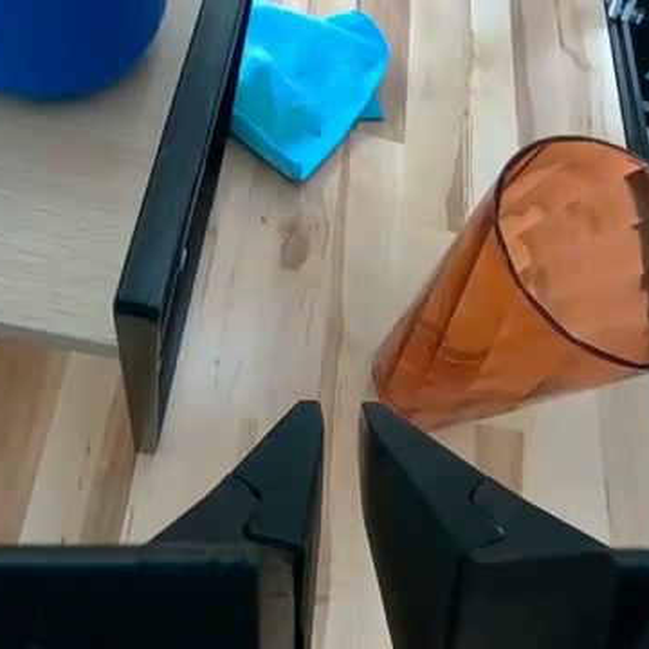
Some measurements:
After going 20 cm forward, am I still short of the light-blue cloth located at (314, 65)? Yes or no? Yes.
how far left or right do the fingers have to go to be in line with the blue mug Left 8.3 cm.
